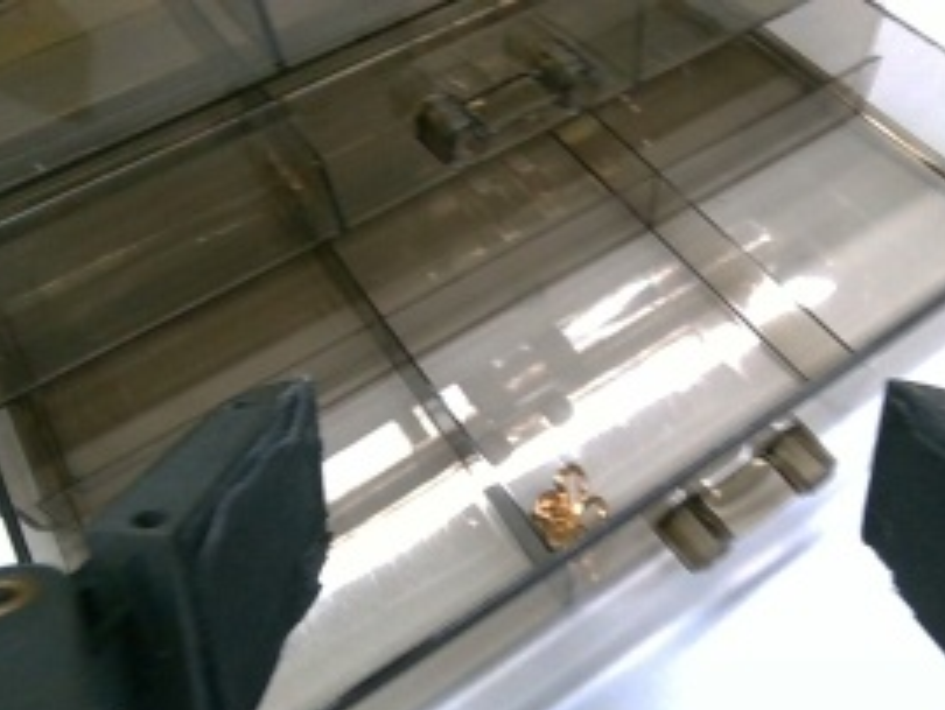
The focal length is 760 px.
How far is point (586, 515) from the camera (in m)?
0.15
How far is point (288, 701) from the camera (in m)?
0.14
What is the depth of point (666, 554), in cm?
14.9
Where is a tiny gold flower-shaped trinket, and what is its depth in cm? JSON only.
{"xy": [572, 508], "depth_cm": 15.3}
